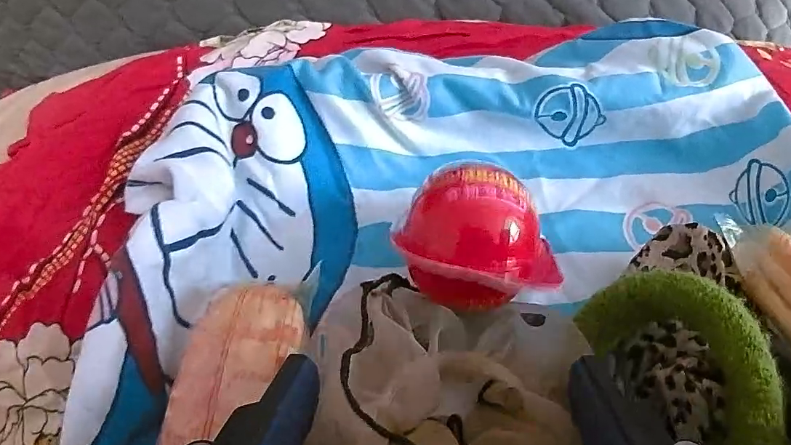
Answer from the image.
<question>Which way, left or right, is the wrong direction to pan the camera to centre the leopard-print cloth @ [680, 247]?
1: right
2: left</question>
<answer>2: left</answer>
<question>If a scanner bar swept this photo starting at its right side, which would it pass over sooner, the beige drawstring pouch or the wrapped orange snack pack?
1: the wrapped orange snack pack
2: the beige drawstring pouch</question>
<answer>2: the beige drawstring pouch</answer>
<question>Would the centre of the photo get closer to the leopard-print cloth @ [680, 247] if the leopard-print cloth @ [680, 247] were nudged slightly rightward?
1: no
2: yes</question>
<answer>1: no</answer>
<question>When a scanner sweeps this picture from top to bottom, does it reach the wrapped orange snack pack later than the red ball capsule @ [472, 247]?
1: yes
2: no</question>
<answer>1: yes</answer>
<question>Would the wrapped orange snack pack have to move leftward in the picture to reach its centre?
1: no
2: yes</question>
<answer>1: no</answer>
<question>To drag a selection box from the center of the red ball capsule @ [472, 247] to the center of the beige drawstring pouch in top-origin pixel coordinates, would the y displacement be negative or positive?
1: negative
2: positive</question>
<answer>2: positive</answer>
